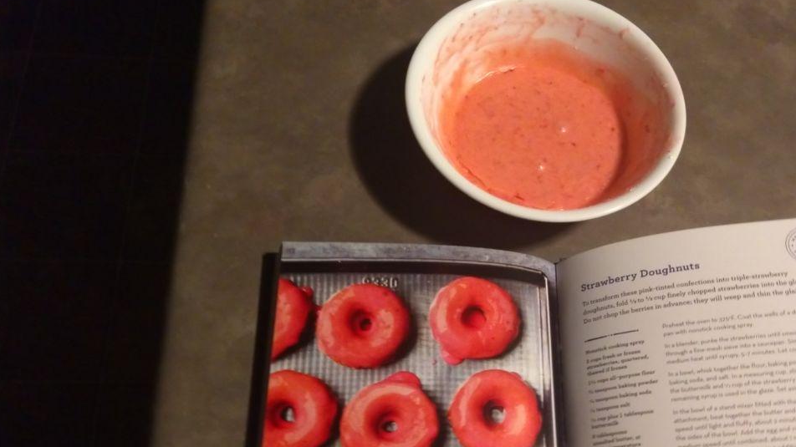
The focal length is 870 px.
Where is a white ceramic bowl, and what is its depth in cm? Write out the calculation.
Position in the image: (535, 25)
Edges: (415, 51), (685, 115)
Apparent size = √((685 − 415)² + (115 − 51)²) = 277 px
True size ≈ 15.0 cm
Distance = focal length × true size ÷ apparent size = 870 × 15.0 ÷ 277 = 47.1 cm
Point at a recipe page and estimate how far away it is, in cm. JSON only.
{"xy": [734, 434], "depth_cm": 44.3}
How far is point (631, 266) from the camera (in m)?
0.469
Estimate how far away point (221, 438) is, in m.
0.443
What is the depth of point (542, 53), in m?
0.494
